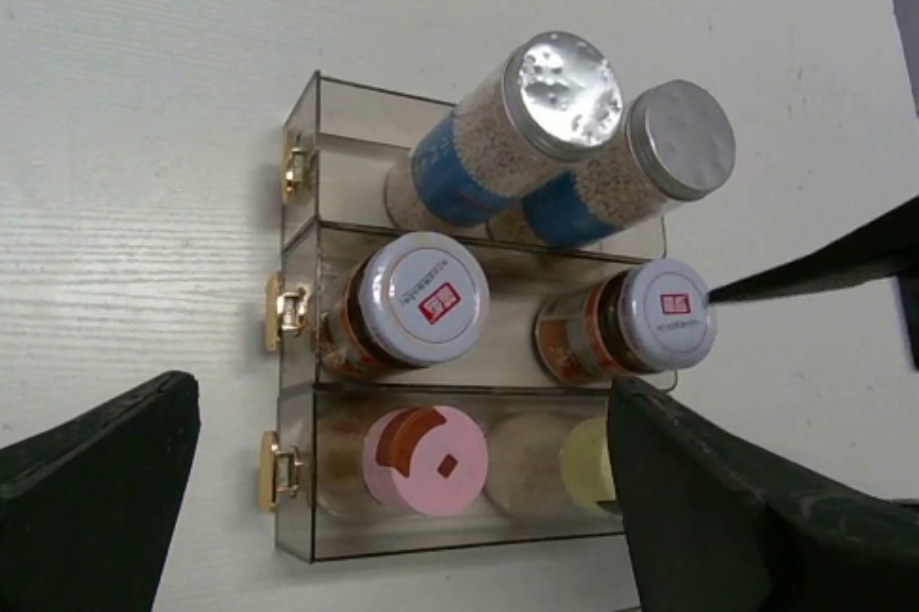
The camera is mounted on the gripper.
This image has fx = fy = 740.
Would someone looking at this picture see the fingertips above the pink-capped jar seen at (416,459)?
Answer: Yes.
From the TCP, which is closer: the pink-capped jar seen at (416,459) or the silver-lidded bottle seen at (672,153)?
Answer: The answer is the pink-capped jar.
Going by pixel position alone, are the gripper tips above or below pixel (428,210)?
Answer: The gripper tips appear below pixel (428,210) in the photo.
